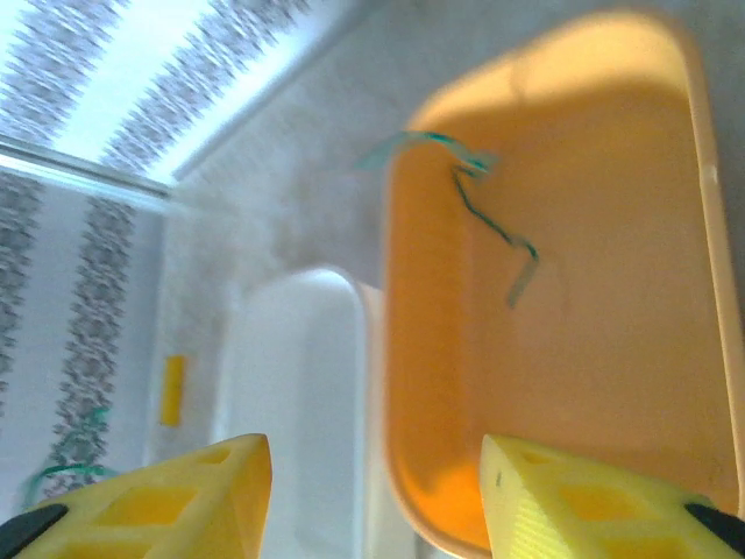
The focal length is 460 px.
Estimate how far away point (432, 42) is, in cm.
37.0
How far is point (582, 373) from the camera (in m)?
0.242
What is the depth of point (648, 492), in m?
0.067
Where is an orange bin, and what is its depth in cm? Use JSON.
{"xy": [611, 366], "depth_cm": 23.2}
